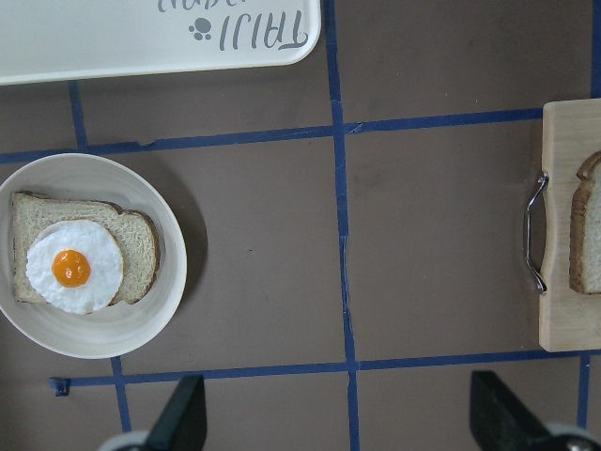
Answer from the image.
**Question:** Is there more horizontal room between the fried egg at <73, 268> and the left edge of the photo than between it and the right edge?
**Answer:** no

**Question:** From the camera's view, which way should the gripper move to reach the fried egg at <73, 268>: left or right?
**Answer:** left

